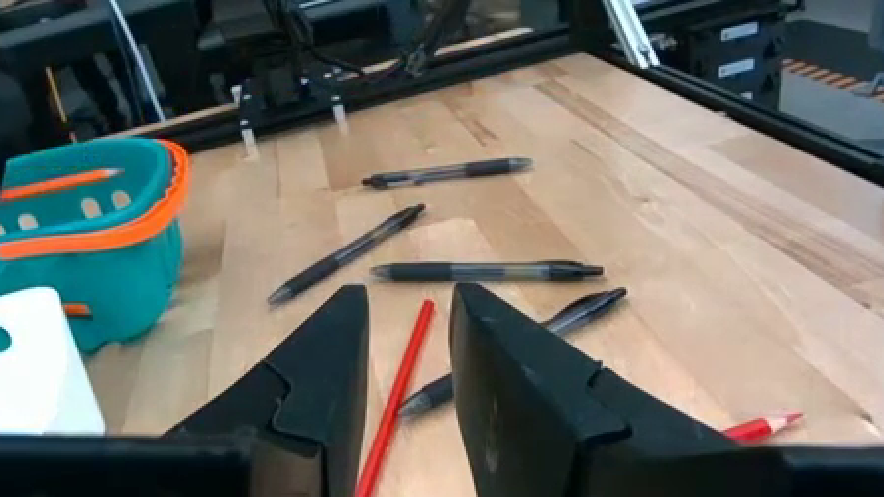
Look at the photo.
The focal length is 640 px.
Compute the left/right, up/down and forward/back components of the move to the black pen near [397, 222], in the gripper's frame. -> You'd move 2.2cm to the right, 12.6cm down and 35.3cm forward.
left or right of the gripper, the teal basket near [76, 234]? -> It's left for the teal basket.
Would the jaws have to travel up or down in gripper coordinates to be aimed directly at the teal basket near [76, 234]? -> Move the gripper down.
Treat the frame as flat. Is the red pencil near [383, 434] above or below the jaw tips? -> The red pencil near [383, 434] appears below the jaw tips in the frame.
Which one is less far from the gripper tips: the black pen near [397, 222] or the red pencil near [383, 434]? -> It would be the red pencil.
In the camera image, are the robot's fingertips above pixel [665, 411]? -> Yes.
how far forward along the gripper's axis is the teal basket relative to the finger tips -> It's 24.5cm.
